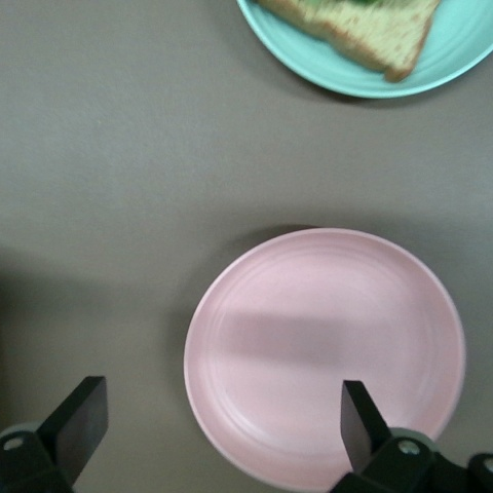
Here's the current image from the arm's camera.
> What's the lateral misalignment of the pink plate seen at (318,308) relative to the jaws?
About 6.2 cm right.
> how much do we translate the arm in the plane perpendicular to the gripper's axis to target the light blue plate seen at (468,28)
15.6 cm right and 20.1 cm up to line up with the light blue plate seen at (468,28).
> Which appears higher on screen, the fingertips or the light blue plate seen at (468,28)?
The light blue plate seen at (468,28) is higher in the picture.
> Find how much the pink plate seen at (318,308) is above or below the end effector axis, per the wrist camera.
Roughly 0.7 cm up.
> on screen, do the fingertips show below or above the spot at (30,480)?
The fingertips appear above the spot at (30,480) in the picture.
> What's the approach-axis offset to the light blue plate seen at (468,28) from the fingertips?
11.6 cm.
